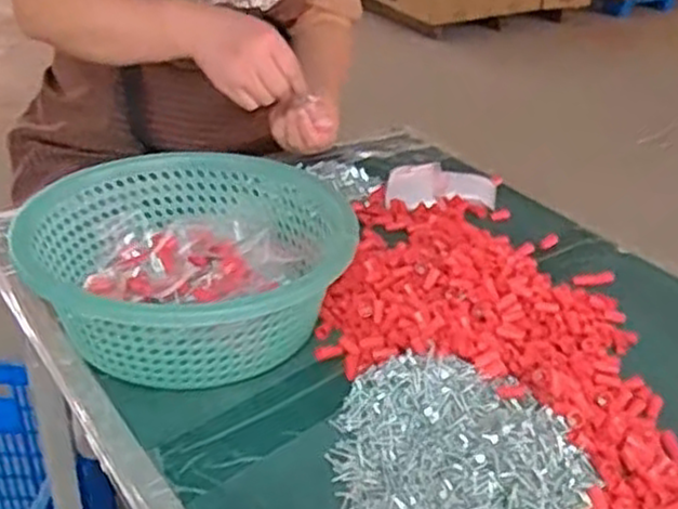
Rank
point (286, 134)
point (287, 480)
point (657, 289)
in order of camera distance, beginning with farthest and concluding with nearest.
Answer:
1. point (286, 134)
2. point (657, 289)
3. point (287, 480)

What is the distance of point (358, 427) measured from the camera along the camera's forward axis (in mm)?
611

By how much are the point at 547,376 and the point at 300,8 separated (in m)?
0.767

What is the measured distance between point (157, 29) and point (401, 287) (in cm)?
39.9

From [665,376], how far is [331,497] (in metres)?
0.336

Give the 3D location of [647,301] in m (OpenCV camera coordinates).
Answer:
(0.309, 0.047, 0.794)

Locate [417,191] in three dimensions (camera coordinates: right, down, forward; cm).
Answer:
(9.3, -7.4, 94.9)

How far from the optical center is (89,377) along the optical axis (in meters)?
0.654

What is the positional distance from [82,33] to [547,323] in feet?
1.932

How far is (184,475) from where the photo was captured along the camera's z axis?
0.575 m

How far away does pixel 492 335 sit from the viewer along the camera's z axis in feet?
2.275

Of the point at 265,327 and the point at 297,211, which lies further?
the point at 297,211

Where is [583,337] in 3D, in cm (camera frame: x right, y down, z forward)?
(21.6, 7.3, 70.4)

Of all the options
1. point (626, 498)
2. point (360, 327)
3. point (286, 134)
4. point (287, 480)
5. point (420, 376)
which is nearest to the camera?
point (626, 498)

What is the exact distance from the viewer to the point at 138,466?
0.570 metres

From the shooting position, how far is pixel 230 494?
1.837 feet

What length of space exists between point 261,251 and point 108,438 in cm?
23.9

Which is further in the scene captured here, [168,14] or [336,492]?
[168,14]

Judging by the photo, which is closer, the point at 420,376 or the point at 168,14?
the point at 420,376

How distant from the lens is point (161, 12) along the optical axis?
89.8cm

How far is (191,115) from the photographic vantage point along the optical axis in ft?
3.658

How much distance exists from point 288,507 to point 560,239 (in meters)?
0.497

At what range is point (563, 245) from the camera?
90.1cm
